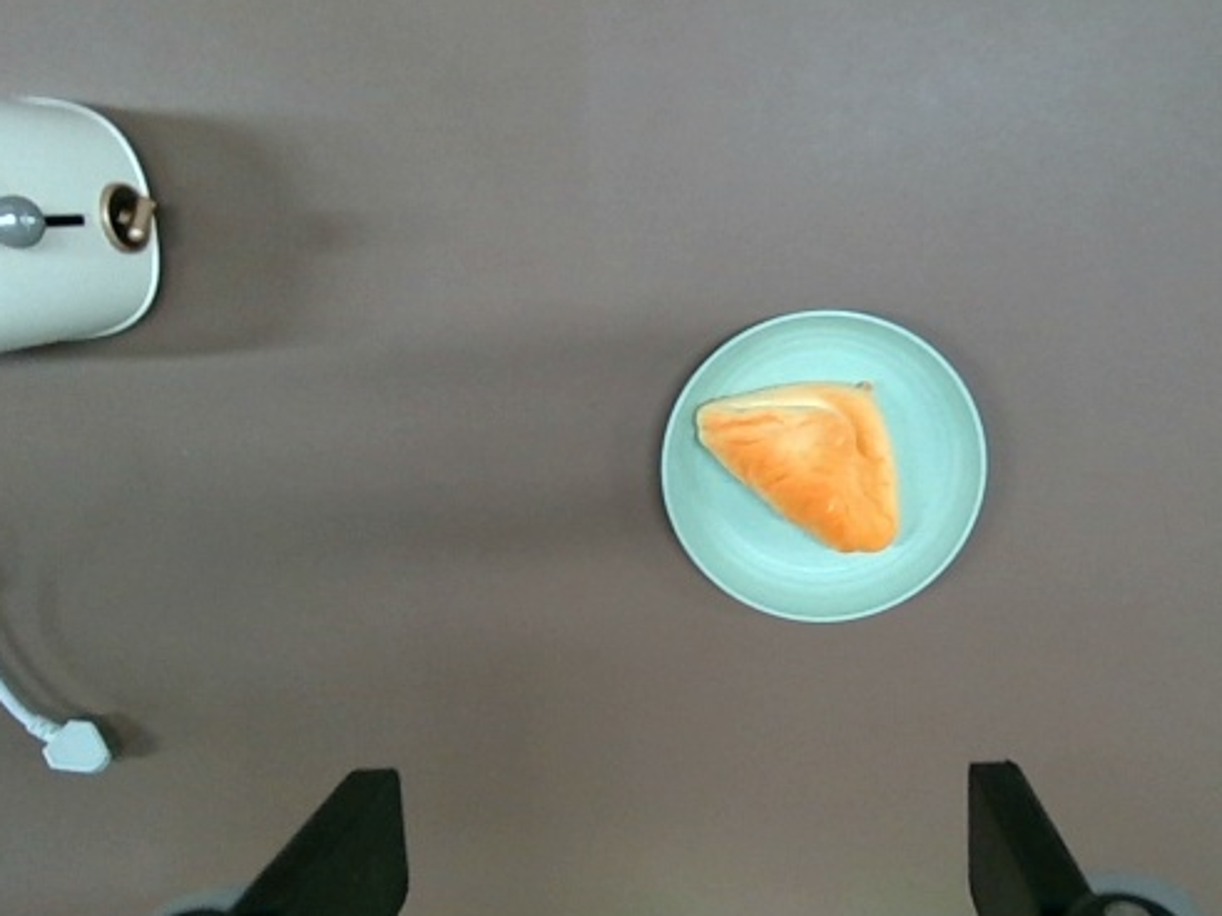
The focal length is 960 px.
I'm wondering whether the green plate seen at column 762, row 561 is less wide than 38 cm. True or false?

True.

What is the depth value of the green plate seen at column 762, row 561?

61.7 cm or so.

